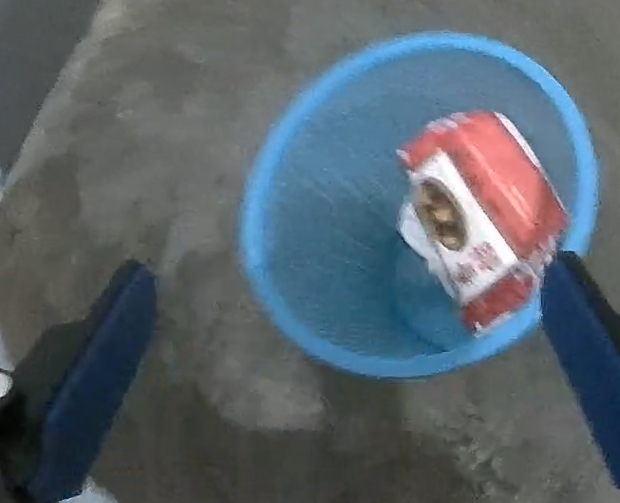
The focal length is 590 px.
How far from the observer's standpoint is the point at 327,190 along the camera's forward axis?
0.49 meters

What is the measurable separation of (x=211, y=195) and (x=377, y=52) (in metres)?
0.39

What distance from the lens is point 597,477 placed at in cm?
44.8

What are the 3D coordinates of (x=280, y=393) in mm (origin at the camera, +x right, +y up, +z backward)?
(-33, -156, -625)

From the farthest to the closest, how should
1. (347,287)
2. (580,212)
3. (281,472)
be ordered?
(281,472)
(347,287)
(580,212)

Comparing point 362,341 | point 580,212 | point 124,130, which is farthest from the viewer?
point 124,130

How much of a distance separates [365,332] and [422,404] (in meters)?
0.14

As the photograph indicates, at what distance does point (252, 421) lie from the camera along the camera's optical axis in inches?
24.81

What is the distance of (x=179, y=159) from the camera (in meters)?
0.81

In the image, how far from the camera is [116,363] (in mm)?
96

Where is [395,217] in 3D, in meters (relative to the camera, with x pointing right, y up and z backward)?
(0.083, 0.032, -0.563)

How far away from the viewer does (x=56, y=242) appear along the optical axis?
2.910ft

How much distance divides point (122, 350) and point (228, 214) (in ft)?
2.12

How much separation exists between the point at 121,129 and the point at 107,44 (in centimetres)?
24.0

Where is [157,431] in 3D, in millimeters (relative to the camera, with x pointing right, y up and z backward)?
(-187, -228, -684)

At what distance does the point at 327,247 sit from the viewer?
49.9 centimetres

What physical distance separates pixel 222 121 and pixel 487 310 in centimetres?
49.1

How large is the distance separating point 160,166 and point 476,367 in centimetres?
52.7

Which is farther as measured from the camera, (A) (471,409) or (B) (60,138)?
(B) (60,138)

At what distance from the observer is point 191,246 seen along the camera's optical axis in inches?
29.49

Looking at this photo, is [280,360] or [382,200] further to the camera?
[280,360]

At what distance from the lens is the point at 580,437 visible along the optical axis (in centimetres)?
46.7

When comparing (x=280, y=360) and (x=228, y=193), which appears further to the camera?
(x=228, y=193)
